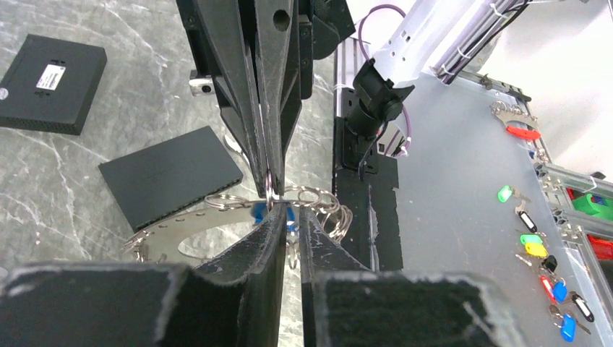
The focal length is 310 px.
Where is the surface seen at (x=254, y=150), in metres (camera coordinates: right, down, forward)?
(-0.024, -0.012, 0.146)

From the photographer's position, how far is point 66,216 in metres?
0.379

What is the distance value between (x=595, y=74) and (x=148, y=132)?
1.353m

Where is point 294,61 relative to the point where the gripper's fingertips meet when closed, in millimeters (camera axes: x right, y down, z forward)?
(0, -82, 27)

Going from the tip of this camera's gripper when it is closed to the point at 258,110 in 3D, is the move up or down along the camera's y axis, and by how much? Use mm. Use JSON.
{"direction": "up", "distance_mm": 48}

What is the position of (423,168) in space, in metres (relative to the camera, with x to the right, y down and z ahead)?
(0.232, -0.013, 0.611)

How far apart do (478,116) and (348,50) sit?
0.359 meters

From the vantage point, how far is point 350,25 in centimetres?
29.5

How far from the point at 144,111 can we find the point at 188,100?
0.071 metres

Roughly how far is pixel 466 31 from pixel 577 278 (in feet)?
1.842

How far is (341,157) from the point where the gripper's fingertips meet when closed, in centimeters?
41.5

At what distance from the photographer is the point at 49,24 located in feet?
1.687

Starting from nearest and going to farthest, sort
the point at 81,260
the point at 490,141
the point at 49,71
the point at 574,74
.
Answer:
the point at 81,260 → the point at 49,71 → the point at 490,141 → the point at 574,74

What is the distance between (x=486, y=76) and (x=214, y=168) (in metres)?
0.835

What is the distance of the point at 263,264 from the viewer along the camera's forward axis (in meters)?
0.080

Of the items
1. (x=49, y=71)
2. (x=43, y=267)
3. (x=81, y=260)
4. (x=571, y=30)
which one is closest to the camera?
(x=43, y=267)

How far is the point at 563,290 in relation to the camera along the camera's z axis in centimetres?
55.6

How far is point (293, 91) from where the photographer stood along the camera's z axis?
18.9 centimetres

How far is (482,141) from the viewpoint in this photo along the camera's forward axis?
718 millimetres

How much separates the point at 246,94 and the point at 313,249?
0.085 m

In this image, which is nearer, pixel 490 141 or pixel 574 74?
pixel 490 141

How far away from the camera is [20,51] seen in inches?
17.60

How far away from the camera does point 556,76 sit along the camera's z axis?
1.022 m

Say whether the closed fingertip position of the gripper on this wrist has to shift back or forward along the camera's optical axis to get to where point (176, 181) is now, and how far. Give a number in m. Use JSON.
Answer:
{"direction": "forward", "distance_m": 0.271}

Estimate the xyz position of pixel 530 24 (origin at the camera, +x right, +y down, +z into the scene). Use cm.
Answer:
(61.0, -41.0, 83.5)

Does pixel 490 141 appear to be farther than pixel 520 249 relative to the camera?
Yes
